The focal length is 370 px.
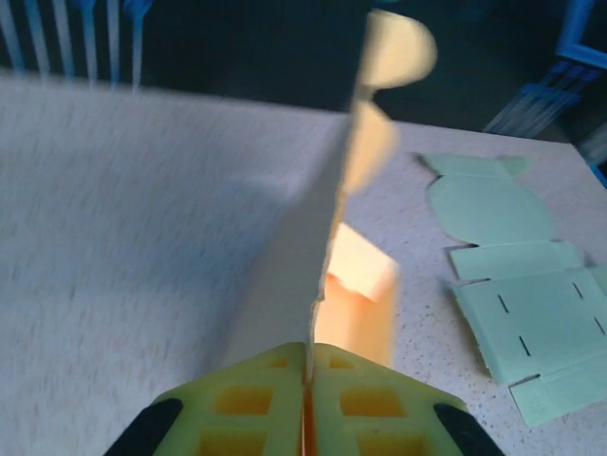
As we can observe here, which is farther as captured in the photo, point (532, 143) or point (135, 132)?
point (532, 143)

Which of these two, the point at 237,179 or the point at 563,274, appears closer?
the point at 237,179

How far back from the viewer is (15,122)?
29.4cm

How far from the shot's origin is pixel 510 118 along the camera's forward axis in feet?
1.850

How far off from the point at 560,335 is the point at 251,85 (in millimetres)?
431

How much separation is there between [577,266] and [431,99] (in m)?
0.293

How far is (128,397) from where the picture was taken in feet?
0.747

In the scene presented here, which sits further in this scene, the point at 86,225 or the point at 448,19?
the point at 448,19

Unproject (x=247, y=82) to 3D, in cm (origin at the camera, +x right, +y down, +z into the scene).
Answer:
(-5.9, -15.2, 38.7)

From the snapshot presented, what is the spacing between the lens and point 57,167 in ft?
0.943

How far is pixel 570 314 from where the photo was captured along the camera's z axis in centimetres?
42.6

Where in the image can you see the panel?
[328, 237]

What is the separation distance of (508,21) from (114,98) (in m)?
0.424

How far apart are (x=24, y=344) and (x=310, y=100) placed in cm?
35.0

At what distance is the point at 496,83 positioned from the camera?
48.8cm

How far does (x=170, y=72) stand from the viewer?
0.353m

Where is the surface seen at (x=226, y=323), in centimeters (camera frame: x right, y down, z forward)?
(-5.7, 7.1, 27.5)

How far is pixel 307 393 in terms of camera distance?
0.227 ft
